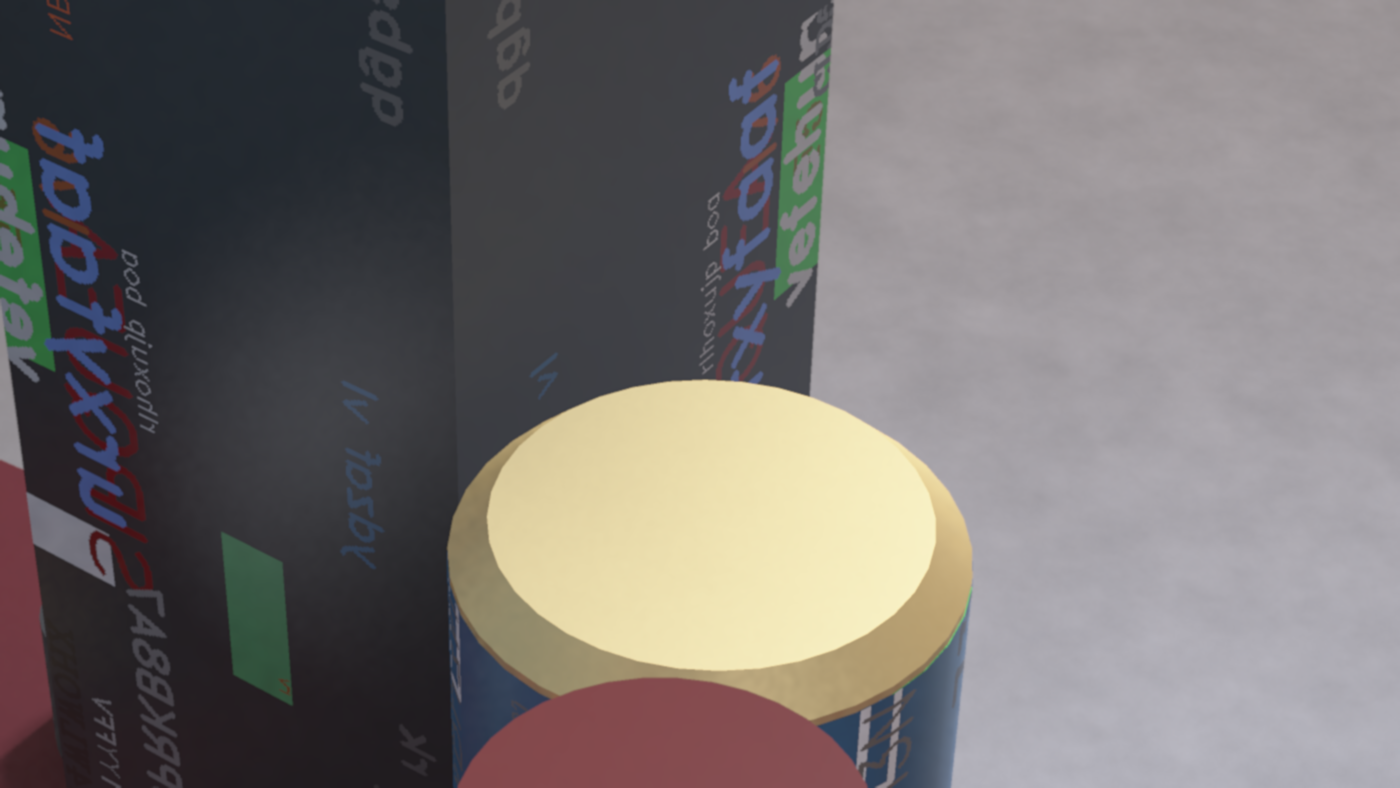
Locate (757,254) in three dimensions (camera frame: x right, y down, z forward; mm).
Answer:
(7, -17, 387)

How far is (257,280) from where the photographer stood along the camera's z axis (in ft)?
1.141

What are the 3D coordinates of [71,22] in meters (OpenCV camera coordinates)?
(-0.068, -0.040, 0.344)

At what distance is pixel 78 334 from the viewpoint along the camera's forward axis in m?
0.373

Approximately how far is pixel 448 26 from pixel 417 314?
1.47 inches

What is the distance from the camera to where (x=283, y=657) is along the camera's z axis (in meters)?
0.383

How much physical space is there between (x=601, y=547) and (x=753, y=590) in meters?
0.016

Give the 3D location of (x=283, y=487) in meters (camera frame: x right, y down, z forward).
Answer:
(-0.048, 0.011, 0.365)

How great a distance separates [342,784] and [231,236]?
79 millimetres

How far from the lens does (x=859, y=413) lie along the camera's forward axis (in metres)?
1.889

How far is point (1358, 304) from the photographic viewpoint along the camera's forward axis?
1990mm

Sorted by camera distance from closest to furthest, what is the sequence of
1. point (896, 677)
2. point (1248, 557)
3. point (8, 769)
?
point (896, 677), point (8, 769), point (1248, 557)

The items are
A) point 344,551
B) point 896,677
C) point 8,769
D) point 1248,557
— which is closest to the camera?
point 896,677

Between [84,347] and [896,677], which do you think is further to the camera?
[84,347]

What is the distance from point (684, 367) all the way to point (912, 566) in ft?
0.251

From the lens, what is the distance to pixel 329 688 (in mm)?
380

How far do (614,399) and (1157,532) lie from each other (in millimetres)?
1505

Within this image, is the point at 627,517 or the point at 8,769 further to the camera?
the point at 8,769

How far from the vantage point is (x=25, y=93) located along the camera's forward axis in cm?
35.5

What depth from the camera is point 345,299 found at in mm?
341

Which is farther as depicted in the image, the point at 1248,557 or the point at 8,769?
the point at 1248,557

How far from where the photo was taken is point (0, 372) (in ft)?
6.226

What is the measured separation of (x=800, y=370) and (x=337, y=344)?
8.3cm
